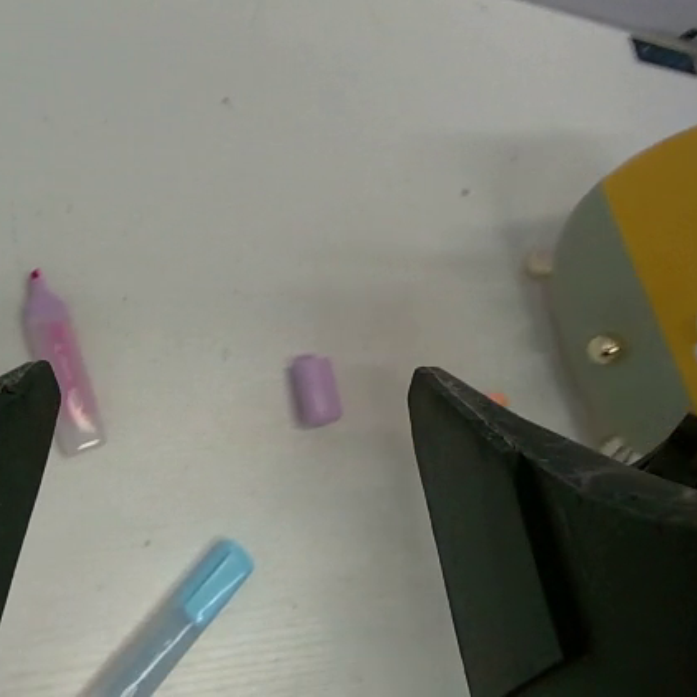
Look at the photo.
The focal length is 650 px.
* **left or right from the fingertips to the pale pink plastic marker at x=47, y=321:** left
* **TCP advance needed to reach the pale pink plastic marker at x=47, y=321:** 13.4 cm
